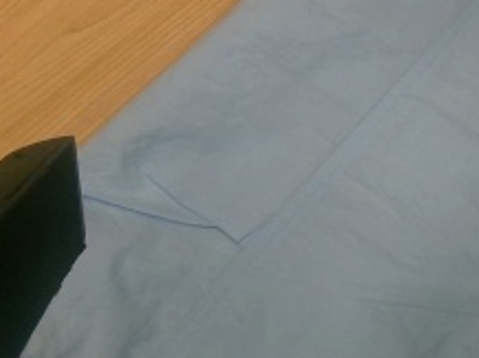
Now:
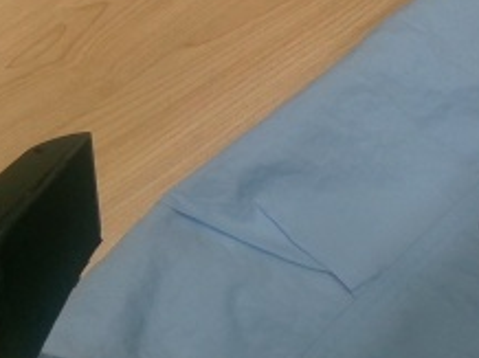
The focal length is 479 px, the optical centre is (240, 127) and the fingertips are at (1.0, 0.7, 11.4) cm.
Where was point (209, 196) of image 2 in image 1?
[95, 170]
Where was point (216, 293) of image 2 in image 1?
[102, 260]
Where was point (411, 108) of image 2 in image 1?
[288, 62]
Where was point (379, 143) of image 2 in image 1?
[258, 99]
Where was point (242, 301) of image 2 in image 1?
[129, 265]
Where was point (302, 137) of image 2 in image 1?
[181, 102]
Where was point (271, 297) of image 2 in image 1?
[158, 257]
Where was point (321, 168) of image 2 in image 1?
[204, 129]
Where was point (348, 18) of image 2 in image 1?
out of view
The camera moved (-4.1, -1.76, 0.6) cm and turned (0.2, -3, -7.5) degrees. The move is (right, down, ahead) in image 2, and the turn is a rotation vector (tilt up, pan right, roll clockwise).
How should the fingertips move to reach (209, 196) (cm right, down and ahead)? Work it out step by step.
Match in image 1: (95, 170)
Lens distortion: small
With the camera's turn undone = (95, 170) rotated by (-0.2, 3, 7.5) degrees = (117, 154)
Disparity in x = 117 - 209 = -92 px
Pixels from centre = 117 - 240 = -123 px
Depth = (focal length * move right - pixels from centre * move ahead) / disparity = (479 * (-4.1) - (-123) * 0.6) / (-92) = (-1963.9 - (-73.8)) / (-92) = -1890.1 / (-92) = 20.5 cm
Right of the camera = (x - centre x) * depth / focal length = (209 - 240) * 20.5 / 479 = -1.3 cm
Down from the camera = (y - centre y) * depth / focal length = (196 - 127) * 20.5 / 479 = 3.0 cm
Offset = (right, down, depth) - fingertips = (-1.3, 3.0, 20.5) - (1.0, 0.7, 11.4) = (-2.3, 2.3, 9.1) cm
Is that point where the fingertips would close? no
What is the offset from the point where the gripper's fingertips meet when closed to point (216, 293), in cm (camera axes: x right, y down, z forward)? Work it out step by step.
Match in image 1: (102, 260)
Lens distortion: small
With the camera's turn undone = (102, 260) rotated by (-0.2, 3, 7.5) degrees = (113, 243)
Disparity in x = 113 - 216 = -103 px
Pixels from centre = 113 - 240 = -127 px
Depth = (focal length * move right - pixels from centre * move ahead) / disparity = (479 * (-4.1) - (-127) * 0.6) / (-103) = (-1963.9 - (-76.2)) / (-103) = -1887.7 / (-103) = 18.3 cm
Right of the camera = (x - centre x) * depth / focal length = (216 - 240) * 18.3 / 479 = -0.9 cm
Down from the camera = (y - centre y) * depth / focal length = (293 - 127) * 18.3 / 479 = 6.3 cm
Offset = (right, down, depth) - fingertips = (-0.9, 6.3, 18.3) - (1.0, 0.7, 11.4) = (-1.9, 5.6, 6.9) cm
Is that point where the fingertips would close? no
